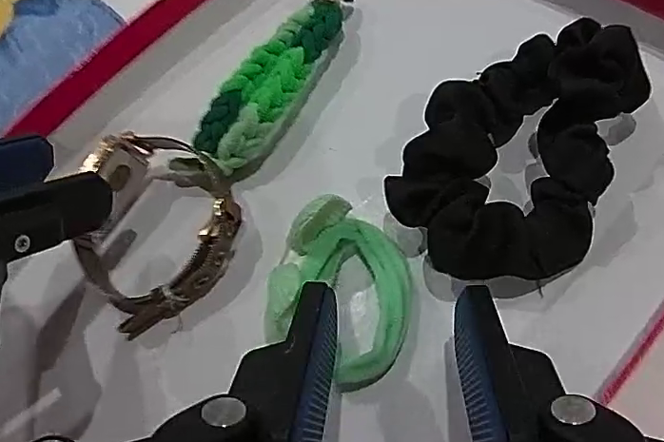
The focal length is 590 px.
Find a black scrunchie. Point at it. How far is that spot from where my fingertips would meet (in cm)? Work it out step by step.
Where the fingertips would meet: at (392, 311), depth ~ 12.9 cm
Black scrunchie: at (594, 78), depth ~ 14.9 cm
Forward = object depth - fingertip depth = 14.9 - 12.9 = 2.0 cm
Right of the fingertips ~ 5.4 cm
Down from the fingertips ~ -5.6 cm
Total distance = sqrt(forward**2 + right**2 + down**2) = sqrt(2.0**2 + 5.4**2 + (-5.6)**2) = 8.0 cm
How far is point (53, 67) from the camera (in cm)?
23.5
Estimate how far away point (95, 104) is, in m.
0.218
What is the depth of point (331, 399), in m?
0.142
